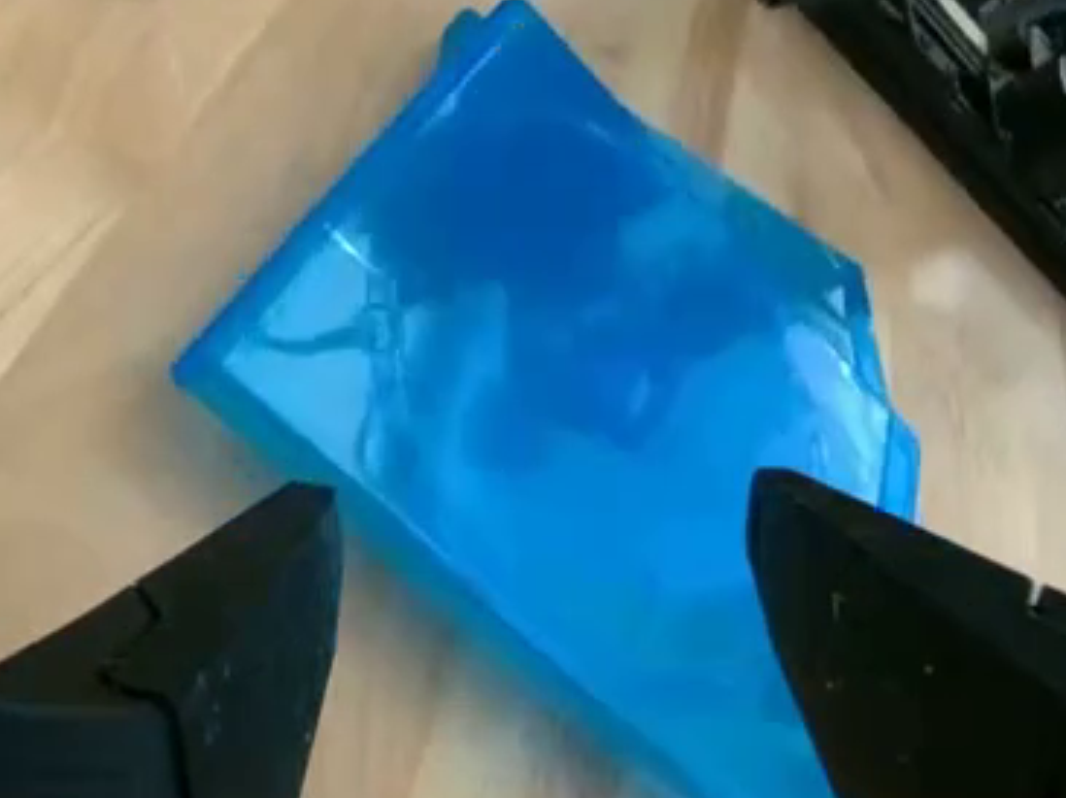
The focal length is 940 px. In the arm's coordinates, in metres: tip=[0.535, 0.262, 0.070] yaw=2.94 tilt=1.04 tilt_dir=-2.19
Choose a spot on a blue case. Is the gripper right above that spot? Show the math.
Blue case: at (543, 336)
Going straight down, the gripper lands at: (286, 631)
Error right in the picture ≈ 0.039 m
Error up in the picture ≈ 0.060 m
Picture right, in the arm's axes = (cos(yaw), sin(yaw)) = (cos(2.94), sin(2.94)) = (-0.980, 0.200)
Picture up, in the arm's axes = (-sin(yaw), cos(yaw)) = (-0.200, -0.980)
Move = error right * picture right + error up * picture up = 0.039 * (-0.980, 0.200) + 0.060 * (-0.200, -0.980) = (-0.050, -0.051) m
Target = tip + move = (0.535, 0.262) + (-0.050, -0.051) = (0.485, 0.211) m
Distance to move = sqrt((-0.050)^2 + (-0.051)^2) = 0.071 m
Lined up (within 0.02 m)? 0.071 >= 0.02, so no
